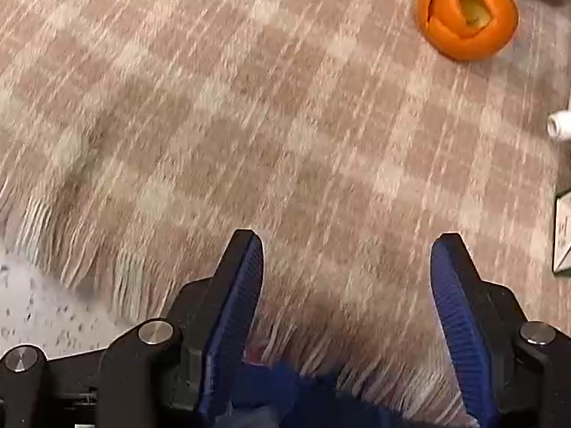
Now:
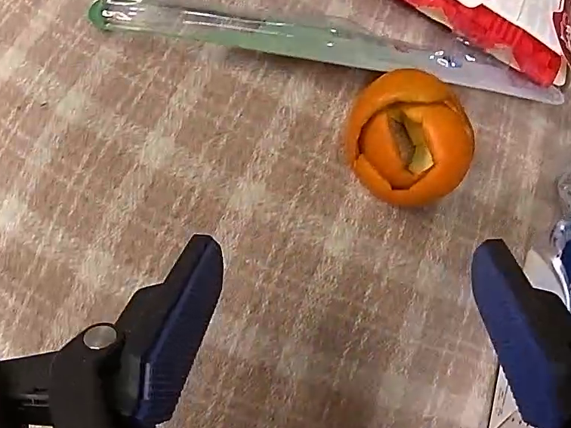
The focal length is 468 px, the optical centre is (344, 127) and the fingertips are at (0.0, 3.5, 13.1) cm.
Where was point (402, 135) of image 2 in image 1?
out of view
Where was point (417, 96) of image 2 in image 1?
out of view
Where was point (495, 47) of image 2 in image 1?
out of view
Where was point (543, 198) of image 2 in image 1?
out of view
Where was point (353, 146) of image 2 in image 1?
[424, 11]
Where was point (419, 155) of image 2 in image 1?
[478, 15]
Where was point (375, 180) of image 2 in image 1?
[444, 35]
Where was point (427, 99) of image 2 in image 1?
out of view
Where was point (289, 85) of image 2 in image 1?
out of view
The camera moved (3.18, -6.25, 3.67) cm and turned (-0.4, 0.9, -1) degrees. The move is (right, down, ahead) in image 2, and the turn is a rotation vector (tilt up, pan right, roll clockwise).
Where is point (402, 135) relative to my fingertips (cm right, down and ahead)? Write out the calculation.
Same point in image 1: out of view, so can't triangulate
Depth by eye ≈ 16.8 cm
Right of the camera = (x - centre x) × depth / focal length = (402 - 344) × 16.8 / 468 = 2.1 cm
Down from the camera = (y - centre y) × depth / focal length = (135 - 127) × 16.8 / 468 = 0.3 cm
Offset = (right, down, depth) - fingertips = (2.1, 0.3, 16.8) - (0.0, 3.5, 13.1) = (2.1, -3.2, 3.7) cm
Between the fingers? no
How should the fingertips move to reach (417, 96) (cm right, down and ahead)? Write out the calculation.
Same point in image 1: out of view, so can't triangulate
Depth by eye ≈ 16.7 cm
Right of the camera = (x - centre x) × depth / focal length = (417 - 344) × 16.7 / 468 = 2.6 cm
Down from the camera = (y - centre y) × depth / focal length = (96 - 127) × 16.7 / 468 = -1.1 cm
Offset = (right, down, depth) - fingertips = (2.6, -1.1, 16.7) - (0.0, 3.5, 13.1) = (2.6, -4.6, 3.6) cm
Between the fingers? no
